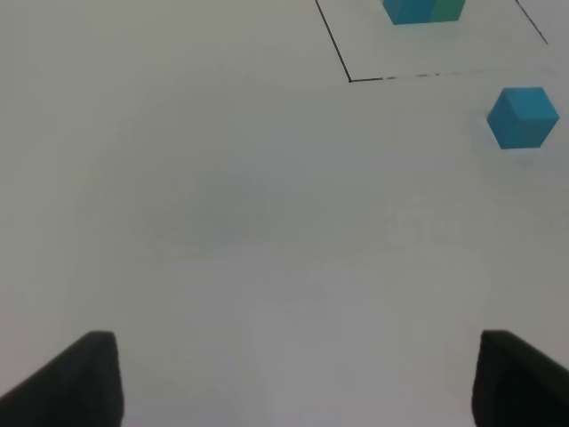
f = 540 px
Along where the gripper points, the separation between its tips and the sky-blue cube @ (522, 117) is 0.37 m.
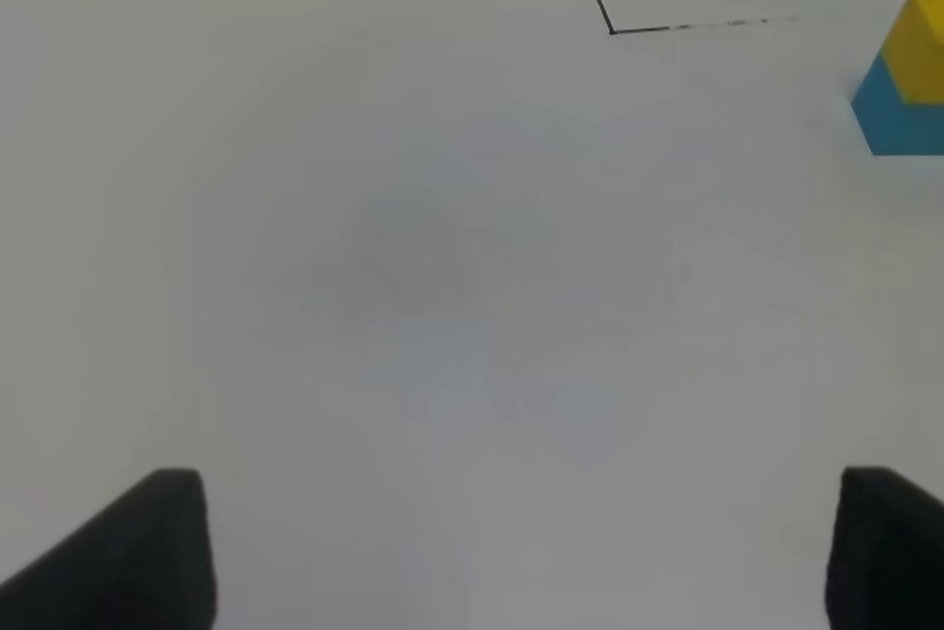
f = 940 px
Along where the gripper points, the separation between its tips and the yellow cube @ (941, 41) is 0.35 m.
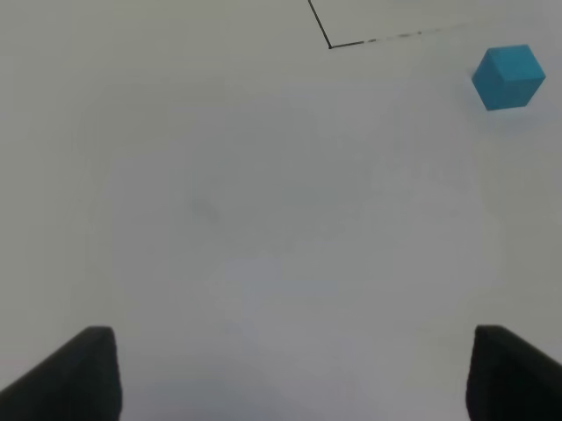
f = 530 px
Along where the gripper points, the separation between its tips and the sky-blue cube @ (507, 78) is 0.37 m.
